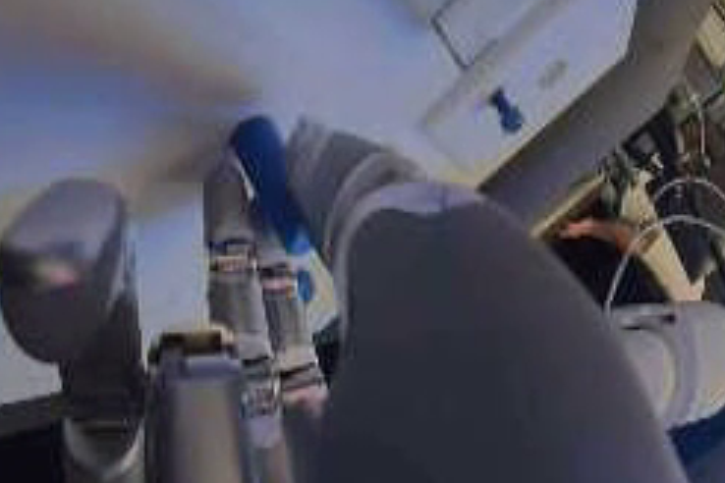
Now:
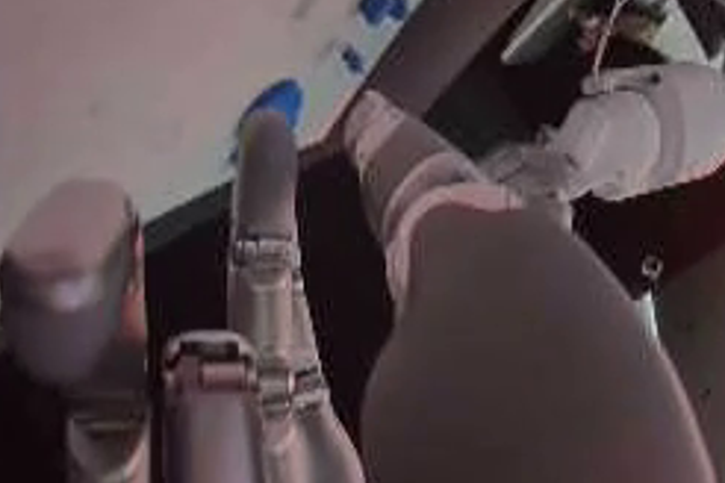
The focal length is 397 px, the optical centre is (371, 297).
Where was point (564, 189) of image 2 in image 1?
hidden
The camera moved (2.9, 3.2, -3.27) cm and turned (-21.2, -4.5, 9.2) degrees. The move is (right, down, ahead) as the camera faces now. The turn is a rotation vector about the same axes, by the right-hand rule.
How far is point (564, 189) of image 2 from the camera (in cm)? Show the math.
Match in image 1: hidden, so can't triangulate
Depth by eye ≈ 41.3 cm
